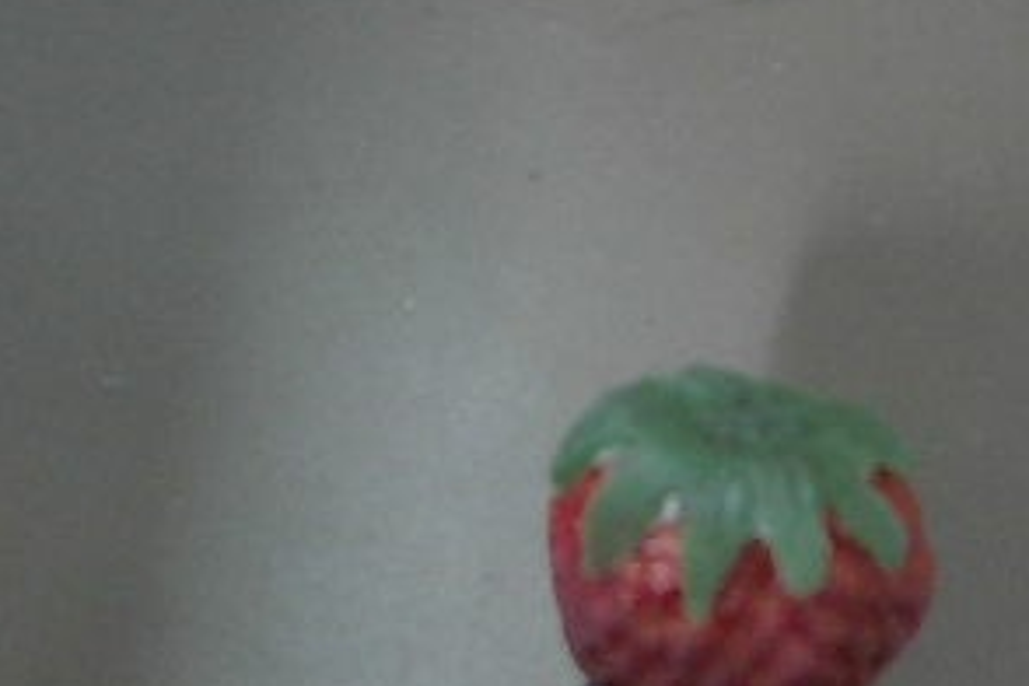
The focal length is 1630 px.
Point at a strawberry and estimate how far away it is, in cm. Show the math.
Location: (743, 568)
Edge pixels: (579, 660), (893, 437)
Span in the image = sqrt((893 - 579)**2 + (660 - 437)**2) = 385 px
True span ~ 3.3 cm
Depth = focal length * true span / span in the image = 1630 * 3.3 / 385 = 14.0 cm
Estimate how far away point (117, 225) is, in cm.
18.5
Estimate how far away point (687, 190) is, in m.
0.178
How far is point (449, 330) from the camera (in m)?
0.181
